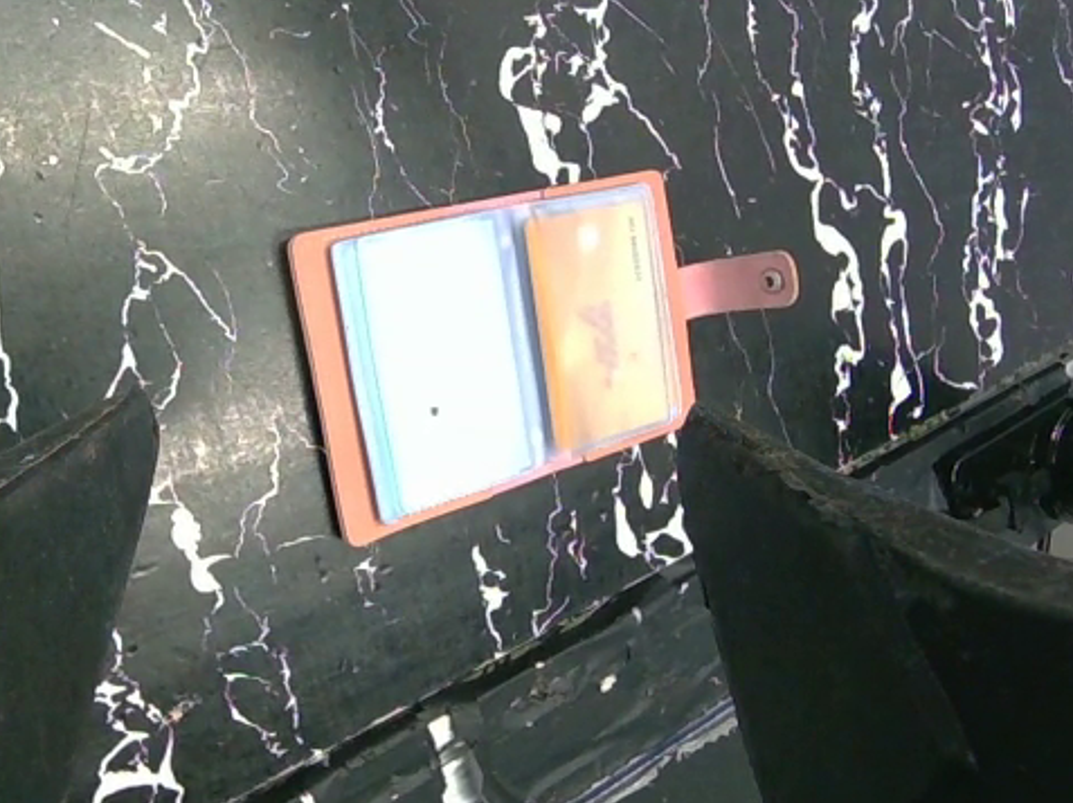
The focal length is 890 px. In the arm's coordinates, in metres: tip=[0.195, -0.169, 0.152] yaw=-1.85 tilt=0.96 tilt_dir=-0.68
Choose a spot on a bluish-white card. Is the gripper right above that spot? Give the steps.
Bluish-white card: pixel (439, 356)
Spot straight below the gripper: (199, 359)
Gap right in the picture ≈ 0.079 m
Gap up in the picture ≈ -0.001 m
Picture right, in the arm's axes = (cos(yaw), sin(yaw)) = (cos(-1.85), sin(-1.85)) = (-0.276, -0.961)
Picture up, in the arm's axes = (-sin(yaw), cos(yaw)) = (0.961, -0.276)
Move = gap right × picture right + gap up × picture up = 0.079 × (-0.276, -0.961) + (-0.001) × (0.961, -0.276) = (-0.023, -0.076) m
Goal = tip + move = (0.195, -0.169) + (-0.023, -0.076) = (0.172, -0.245) m
Distance to move = √((-0.023)² + (-0.076)²) = 0.079 m
Lined up (within 0.02 m)? 0.079 ≥ 0.02, so no
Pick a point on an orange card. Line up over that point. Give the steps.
Orange card: pixel (603, 322)
Spot straight below the gripper: (199, 359)
Gap right in the picture ≈ 0.149 m
Gap up in the picture ≈ 0.009 m
Picture right, in the arm's axes = (cos(yaw), sin(yaw)) = (cos(-1.85), sin(-1.85)) = (-0.276, -0.961)
Picture up, in the arm's axes = (-sin(yaw), cos(yaw)) = (0.961, -0.276)
Move = gap right × picture right + gap up × picture up = 0.149 × (-0.276, -0.961) + 0.009 × (0.961, -0.276) = (-0.032, -0.146) m
Goal = tip + move = (0.195, -0.169) + (-0.032, -0.146) = (0.163, -0.315) m
Distance to move = √((-0.032)² + (-0.146)²) = 0.149 m
Lined up before moving (within 0.02 m)? 0.149 ≥ 0.02, so no
